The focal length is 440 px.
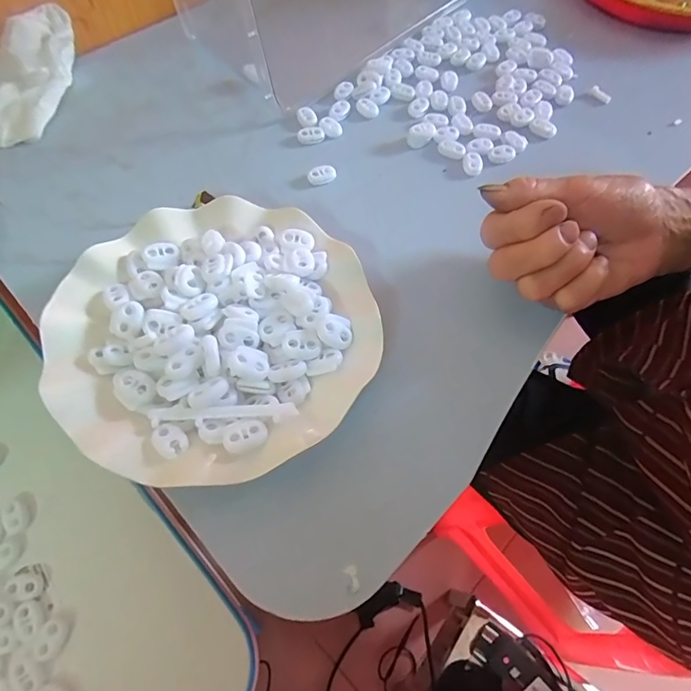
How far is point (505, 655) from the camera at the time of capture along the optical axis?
1.953ft

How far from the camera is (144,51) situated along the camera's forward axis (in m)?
0.407

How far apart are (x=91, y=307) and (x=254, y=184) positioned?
151 millimetres

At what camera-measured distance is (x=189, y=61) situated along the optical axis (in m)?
0.404

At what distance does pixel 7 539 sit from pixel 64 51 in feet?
1.285

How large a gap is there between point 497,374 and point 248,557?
173 millimetres

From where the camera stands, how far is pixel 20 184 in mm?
332

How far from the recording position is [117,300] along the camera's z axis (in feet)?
0.841

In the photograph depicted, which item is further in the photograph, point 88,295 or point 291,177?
point 291,177

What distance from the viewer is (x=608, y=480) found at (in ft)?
1.219

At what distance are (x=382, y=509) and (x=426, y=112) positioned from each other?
1.062 ft

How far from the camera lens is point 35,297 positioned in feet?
0.932

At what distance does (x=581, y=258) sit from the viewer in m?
0.248

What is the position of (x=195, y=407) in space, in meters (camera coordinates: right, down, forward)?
(-0.077, 0.032, 0.226)

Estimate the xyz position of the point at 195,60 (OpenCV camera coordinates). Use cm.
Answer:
(-13.7, -26.1, 40.4)

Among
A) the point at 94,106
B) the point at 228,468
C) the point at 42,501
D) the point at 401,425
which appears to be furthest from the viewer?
the point at 94,106

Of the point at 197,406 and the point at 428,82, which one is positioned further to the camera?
the point at 428,82

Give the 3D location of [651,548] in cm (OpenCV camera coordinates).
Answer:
(23.6, 15.6, 34.1)

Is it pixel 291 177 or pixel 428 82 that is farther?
pixel 428 82

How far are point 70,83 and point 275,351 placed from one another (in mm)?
338

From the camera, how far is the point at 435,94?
15.31 inches

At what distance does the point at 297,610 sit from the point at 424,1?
54.9cm

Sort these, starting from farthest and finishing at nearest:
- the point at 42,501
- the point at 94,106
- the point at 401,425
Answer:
1. the point at 94,106
2. the point at 42,501
3. the point at 401,425
